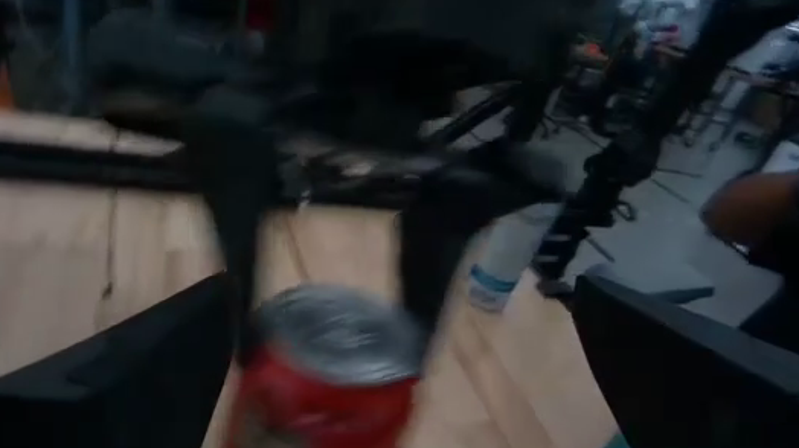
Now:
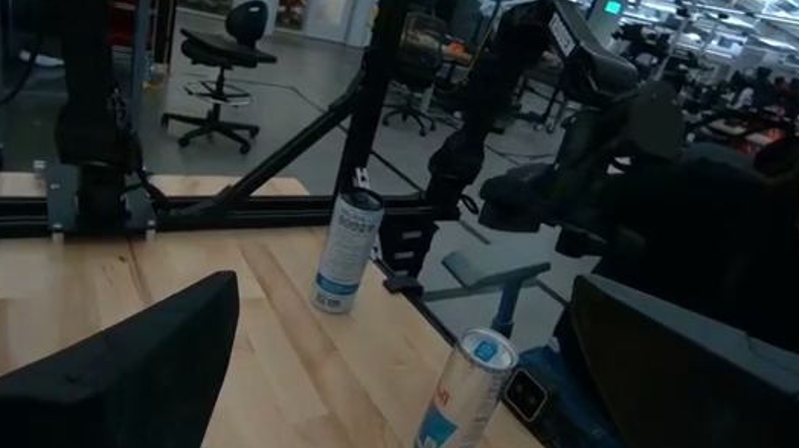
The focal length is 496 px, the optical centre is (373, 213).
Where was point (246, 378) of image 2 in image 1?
hidden
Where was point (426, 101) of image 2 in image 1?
[550, 103]
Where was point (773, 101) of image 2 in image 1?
out of view
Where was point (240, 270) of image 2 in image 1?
[388, 251]
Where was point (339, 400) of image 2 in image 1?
[498, 405]
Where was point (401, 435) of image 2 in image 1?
out of view
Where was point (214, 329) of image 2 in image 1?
on the gripper
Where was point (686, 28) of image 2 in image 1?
out of view
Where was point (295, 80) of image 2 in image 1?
hidden
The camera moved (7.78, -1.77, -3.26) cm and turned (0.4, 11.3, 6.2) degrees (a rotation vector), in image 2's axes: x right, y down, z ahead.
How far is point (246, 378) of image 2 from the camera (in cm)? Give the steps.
Same point in image 1: hidden, so can't triangulate
Estimated depth ≈ 49.3 cm
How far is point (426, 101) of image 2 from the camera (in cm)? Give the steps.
Same point in image 1: (550, 103)
Lens distortion: small
Corrected for the turn = (550, 103) rotated by (-0.4, -11.3, -6.2) degrees = (434, 99)
Shift in x = 434 - 426 = 8 px, too small to triangulate
Estimated depth ≈ 502.7 cm
